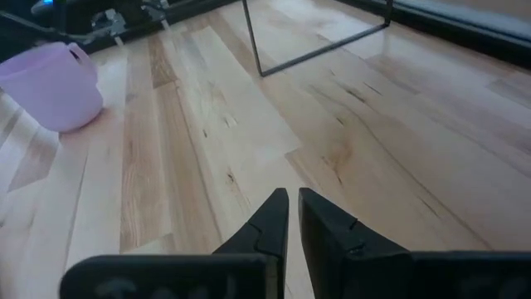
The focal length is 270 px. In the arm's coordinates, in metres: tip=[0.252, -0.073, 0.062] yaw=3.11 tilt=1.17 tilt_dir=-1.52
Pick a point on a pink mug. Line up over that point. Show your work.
Pink mug: pixel (48, 82)
Going straight down, the gripper lands at: (307, 277)
Gap right in the image ≈ -0.276 m
Gap up in the image ≈ 0.213 m
Image right, in the arm's axes = (cos(yaw), sin(yaw)) = (cos(3.11), sin(3.11)) = (-1.000, 0.032)
Image up, in the arm's axes = (-sin(yaw), cos(yaw)) = (-0.032, -1.000)
Move = gap right × image right + gap up × image up = -0.276 × (-1.000, 0.032) + 0.213 × (-0.032, -1.000) = (0.269, -0.222) m
Goal = tip + move = (0.252, -0.073) + (0.269, -0.222) = (0.521, -0.295) m
Distance to move = √(0.269² + (-0.222)²) = 0.349 m
Lined up before moving (within 0.02 m)? 0.349 ≥ 0.02, so no
